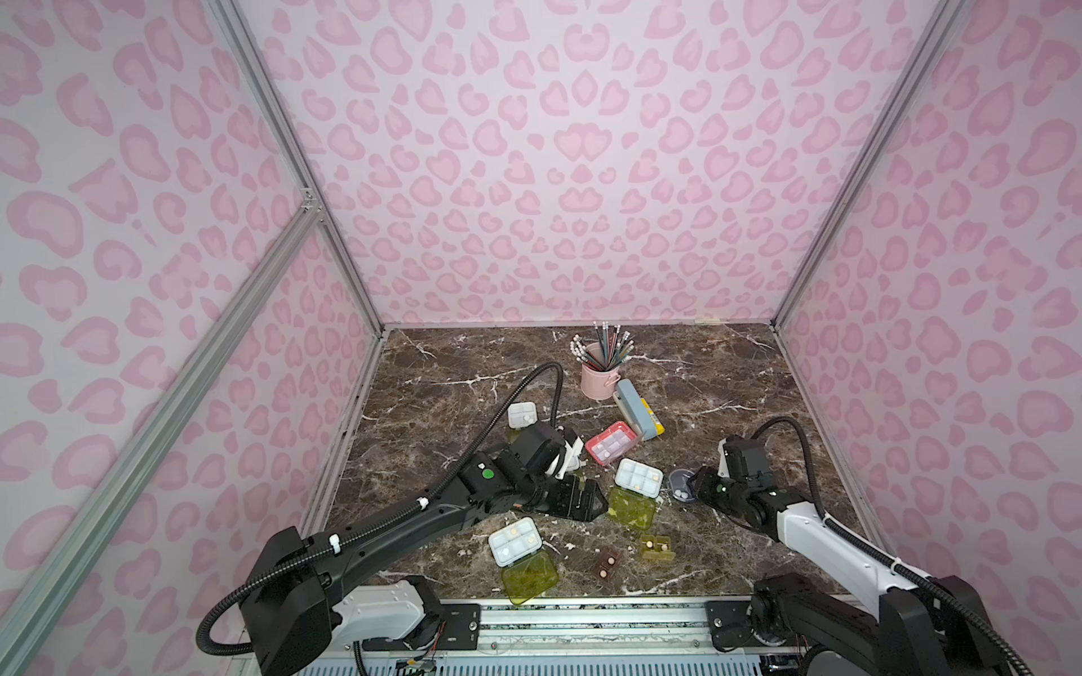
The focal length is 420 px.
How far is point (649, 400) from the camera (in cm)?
106.3
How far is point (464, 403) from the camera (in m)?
1.07
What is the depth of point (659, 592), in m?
0.79
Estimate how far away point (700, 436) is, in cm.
100.2
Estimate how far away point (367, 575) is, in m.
0.45
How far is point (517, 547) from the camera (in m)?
0.84
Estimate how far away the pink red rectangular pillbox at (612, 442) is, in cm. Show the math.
Endpoints: (590, 456), (633, 428)
Real size: about 12.1 cm
Size in pixels = sqrt((633 - 590)^2 + (456 - 428)^2) = 51 px
Depth = focal length * real size / size in pixels = 420 * 12.1 / 51 = 99.6 cm
